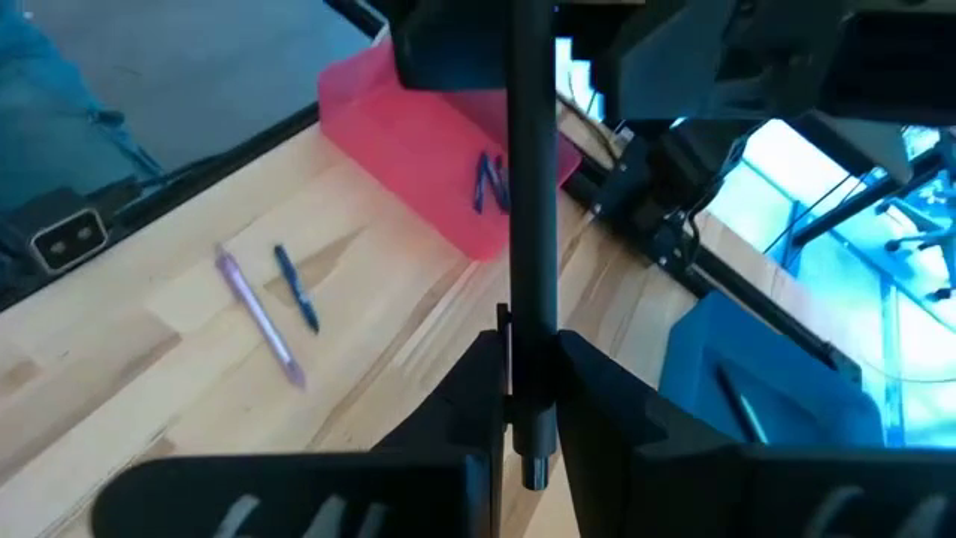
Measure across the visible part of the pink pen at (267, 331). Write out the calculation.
Physical size ≈ 14.3 cm
Opposite edges: (216, 247), (302, 388)
Size in the image = √((302 − 216)² + (388 − 247)²) = 165 px
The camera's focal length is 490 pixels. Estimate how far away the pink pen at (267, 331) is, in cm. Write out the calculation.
Distance from the camera = focal length × physical size / size in the image = 490 × 14.3 / 165 = 42.5 cm
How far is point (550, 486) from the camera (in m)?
0.429
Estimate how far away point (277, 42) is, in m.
1.724
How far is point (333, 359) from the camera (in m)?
0.405
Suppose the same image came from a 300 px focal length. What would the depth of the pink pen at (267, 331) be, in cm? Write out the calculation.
Distance from the camera = focal length × physical size / size in the image = 300 × 14.3 / 165 = 26.0 cm
